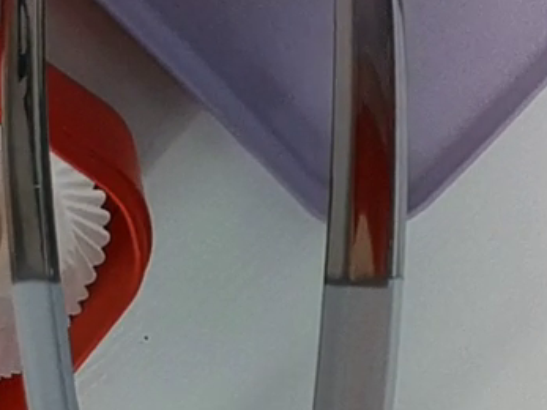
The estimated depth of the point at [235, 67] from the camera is sixteen centimetres.
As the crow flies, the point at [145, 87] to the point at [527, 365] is twenty-five centimetres.
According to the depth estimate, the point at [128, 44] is fifteen centimetres from the camera.
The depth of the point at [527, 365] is twenty-seven centimetres.
